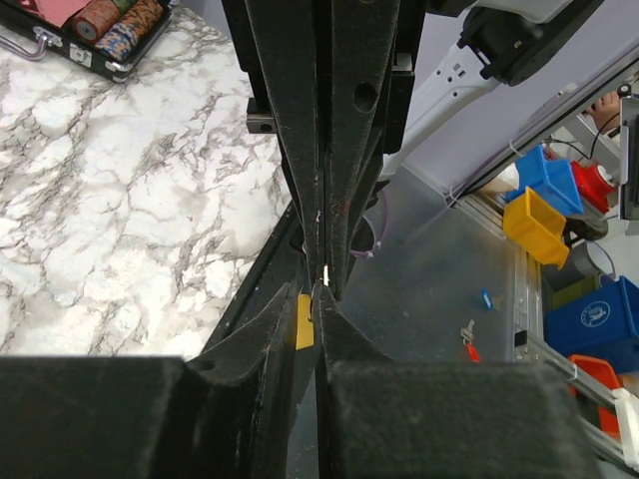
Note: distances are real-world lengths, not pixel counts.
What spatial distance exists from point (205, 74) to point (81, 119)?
0.24m

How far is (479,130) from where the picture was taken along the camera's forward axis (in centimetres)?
79.2

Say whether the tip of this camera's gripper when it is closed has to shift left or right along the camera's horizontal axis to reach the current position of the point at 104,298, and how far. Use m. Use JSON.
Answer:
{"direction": "left", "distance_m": 0.243}

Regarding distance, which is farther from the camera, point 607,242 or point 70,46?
point 607,242

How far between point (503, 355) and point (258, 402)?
0.78 meters

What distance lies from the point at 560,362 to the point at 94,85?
0.96m

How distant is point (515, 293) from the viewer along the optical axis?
33.82 inches

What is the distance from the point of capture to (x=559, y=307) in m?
2.26

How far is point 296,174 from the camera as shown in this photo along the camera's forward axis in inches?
5.80

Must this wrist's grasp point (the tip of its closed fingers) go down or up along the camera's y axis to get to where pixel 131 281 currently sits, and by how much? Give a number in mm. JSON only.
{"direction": "down", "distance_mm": 27}

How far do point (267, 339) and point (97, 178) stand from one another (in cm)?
51.3

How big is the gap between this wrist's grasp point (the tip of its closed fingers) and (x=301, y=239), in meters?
0.48

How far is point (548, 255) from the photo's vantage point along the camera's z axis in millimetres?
949

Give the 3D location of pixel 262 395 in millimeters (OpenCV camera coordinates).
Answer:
(-12, 30, 76)

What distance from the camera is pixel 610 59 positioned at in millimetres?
638

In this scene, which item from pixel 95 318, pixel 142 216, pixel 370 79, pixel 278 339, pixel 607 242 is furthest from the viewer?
pixel 607 242

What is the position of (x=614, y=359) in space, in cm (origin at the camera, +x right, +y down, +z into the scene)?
(143.1, 56.5, 189.2)

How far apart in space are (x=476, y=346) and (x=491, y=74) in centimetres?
48.2

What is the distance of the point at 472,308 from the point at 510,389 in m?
0.79

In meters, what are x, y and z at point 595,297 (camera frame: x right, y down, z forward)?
(1.479, 0.290, 2.093)

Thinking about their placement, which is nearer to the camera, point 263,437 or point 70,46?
point 263,437

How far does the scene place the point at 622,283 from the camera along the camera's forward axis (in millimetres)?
2010

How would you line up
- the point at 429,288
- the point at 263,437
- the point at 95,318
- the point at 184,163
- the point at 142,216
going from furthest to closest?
1. the point at 429,288
2. the point at 184,163
3. the point at 142,216
4. the point at 95,318
5. the point at 263,437

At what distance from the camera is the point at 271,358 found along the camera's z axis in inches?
3.46

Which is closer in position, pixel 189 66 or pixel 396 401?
pixel 396 401

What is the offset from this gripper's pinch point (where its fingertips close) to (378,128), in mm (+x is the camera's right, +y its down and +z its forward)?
(32, -70, 24)

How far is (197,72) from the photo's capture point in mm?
692
